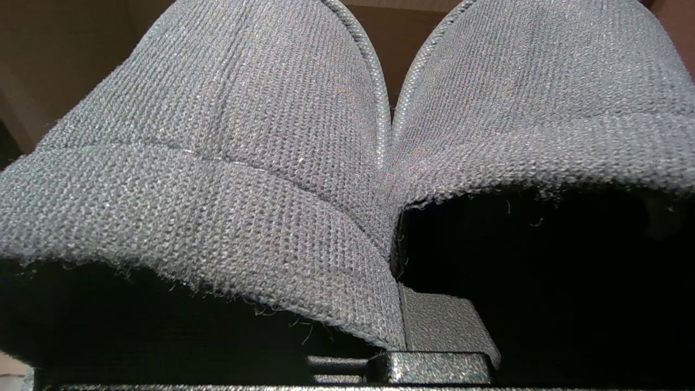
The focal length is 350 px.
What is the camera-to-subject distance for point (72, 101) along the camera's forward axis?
86.0cm
